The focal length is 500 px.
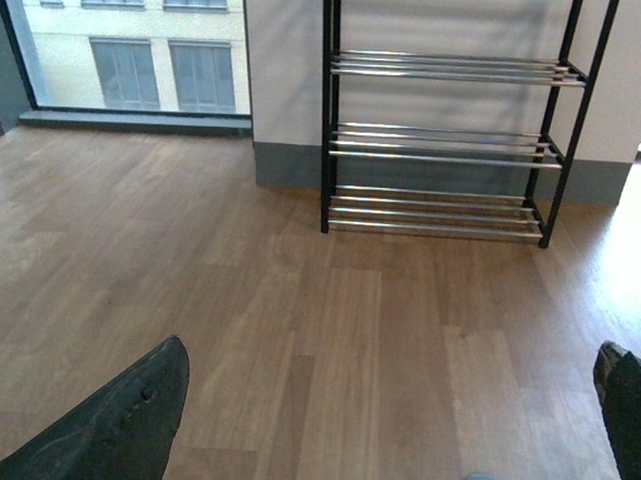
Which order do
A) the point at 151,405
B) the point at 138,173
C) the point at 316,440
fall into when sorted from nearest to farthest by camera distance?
the point at 151,405 → the point at 316,440 → the point at 138,173

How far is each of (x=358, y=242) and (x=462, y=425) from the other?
48.5 cm

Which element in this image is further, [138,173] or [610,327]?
[138,173]

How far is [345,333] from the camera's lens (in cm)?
83.5

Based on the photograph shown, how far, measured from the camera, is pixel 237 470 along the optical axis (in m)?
0.63

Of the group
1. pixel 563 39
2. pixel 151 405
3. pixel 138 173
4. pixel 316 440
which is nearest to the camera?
pixel 151 405

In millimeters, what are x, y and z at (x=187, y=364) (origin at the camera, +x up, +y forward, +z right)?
(-25, 103, -27)

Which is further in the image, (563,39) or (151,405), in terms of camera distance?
(563,39)

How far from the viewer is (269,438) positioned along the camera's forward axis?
2.192ft

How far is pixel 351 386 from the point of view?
0.74 m

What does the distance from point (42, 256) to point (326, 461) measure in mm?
761

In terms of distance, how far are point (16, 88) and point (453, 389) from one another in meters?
1.66

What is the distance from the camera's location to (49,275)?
99.7 centimetres

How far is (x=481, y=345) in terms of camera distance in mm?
805

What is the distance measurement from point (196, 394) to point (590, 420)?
0.56m

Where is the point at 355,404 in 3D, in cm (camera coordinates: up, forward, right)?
(-23.6, 71.2, 5.1)

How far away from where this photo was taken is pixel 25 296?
93.9 centimetres

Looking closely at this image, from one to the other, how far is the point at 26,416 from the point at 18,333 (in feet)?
0.65

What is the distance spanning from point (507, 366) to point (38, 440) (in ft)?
2.58

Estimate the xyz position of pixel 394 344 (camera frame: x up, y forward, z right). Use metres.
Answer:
(-0.170, 0.812, 0.122)

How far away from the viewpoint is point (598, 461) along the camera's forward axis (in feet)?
2.04

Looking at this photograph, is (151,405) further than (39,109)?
No

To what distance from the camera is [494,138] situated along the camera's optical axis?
44.47 inches
